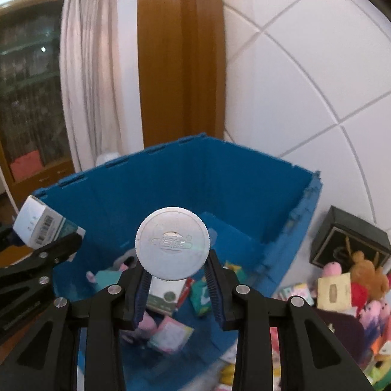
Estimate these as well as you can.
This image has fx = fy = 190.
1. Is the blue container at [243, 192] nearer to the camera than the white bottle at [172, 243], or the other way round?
the white bottle
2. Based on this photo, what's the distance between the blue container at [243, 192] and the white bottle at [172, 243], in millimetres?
around 530 millimetres
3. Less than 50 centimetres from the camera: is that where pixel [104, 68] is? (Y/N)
N
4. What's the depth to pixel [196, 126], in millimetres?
around 697 millimetres
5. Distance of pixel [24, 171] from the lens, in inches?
around 38.3 inches
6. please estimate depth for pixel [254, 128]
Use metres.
around 0.656 metres
